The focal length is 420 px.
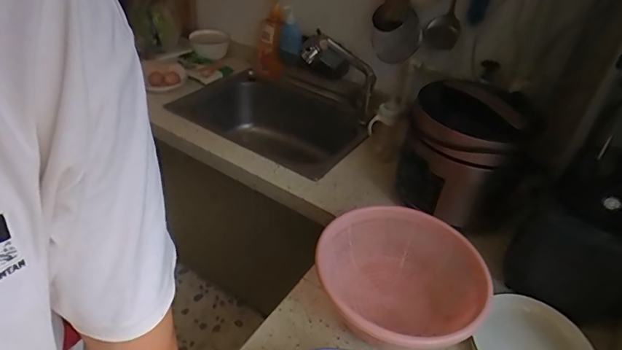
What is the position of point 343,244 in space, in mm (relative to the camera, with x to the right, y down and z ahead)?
(62, 132, 796)

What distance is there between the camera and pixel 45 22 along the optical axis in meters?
0.215

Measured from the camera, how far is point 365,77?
119.9cm

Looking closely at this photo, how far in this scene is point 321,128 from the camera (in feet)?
4.594

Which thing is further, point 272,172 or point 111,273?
point 272,172

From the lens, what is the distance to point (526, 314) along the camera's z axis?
2.475 ft

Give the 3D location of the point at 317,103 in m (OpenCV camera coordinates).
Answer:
(0.020, -0.234, 1.381)

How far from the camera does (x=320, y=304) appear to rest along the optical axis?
2.496 ft

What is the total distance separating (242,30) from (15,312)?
4.224 feet

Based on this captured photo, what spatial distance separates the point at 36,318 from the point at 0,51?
18.8cm

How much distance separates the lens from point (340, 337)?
0.710 meters

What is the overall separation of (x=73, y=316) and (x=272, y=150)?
3.564 ft

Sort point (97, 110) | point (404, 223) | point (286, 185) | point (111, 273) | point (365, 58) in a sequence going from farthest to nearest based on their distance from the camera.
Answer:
point (365, 58)
point (286, 185)
point (404, 223)
point (111, 273)
point (97, 110)

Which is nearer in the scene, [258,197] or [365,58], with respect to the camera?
[365,58]

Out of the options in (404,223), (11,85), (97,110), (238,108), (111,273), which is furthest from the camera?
(238,108)

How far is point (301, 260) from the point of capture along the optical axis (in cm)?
131.4

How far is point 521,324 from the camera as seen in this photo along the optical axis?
0.748 m

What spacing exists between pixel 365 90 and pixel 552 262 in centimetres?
65.1

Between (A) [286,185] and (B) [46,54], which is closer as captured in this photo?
(B) [46,54]

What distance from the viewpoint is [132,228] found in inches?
12.27

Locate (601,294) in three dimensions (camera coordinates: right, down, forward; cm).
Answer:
(55.1, 22.7, 79.3)

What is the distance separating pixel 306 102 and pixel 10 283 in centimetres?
119.5

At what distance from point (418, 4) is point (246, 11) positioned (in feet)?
2.055
